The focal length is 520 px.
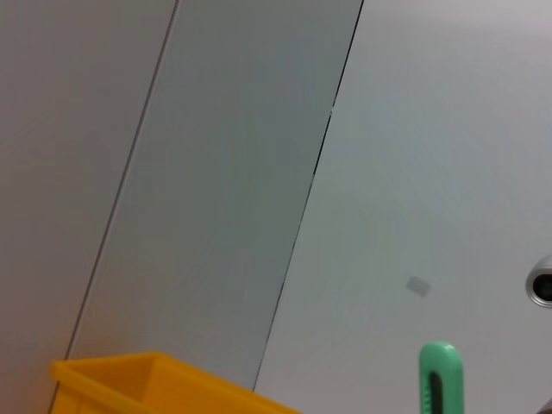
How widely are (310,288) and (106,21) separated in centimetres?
51.8

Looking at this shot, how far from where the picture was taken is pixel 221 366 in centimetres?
70.8

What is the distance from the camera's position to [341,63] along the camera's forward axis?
0.86 metres

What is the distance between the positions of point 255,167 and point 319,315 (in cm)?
26.6

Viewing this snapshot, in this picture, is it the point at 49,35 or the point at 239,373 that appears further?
the point at 239,373

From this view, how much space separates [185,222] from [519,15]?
0.59 m

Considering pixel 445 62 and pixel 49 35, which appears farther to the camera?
pixel 445 62

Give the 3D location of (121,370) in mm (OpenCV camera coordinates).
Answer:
(-136, 146, 482)

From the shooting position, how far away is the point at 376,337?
0.77 metres

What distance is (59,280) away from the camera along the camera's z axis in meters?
0.44

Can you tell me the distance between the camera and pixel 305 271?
0.83 m

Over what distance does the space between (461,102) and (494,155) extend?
95mm

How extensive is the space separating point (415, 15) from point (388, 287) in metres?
0.43

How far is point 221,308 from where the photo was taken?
2.225ft

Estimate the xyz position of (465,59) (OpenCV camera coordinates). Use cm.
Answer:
(29.3, -22.6, 79.8)

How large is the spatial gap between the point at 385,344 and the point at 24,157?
559 millimetres

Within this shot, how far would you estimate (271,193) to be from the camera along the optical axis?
73.8cm

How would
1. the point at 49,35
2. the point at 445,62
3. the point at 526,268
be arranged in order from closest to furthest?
the point at 49,35, the point at 526,268, the point at 445,62

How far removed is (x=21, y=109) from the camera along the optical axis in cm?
37.8

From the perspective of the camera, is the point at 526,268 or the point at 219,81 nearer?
the point at 219,81

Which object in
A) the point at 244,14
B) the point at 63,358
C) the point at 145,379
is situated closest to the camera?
the point at 63,358

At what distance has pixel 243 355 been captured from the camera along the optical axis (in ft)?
2.51

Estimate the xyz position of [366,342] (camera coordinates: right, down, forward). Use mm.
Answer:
(141, 195, 771)
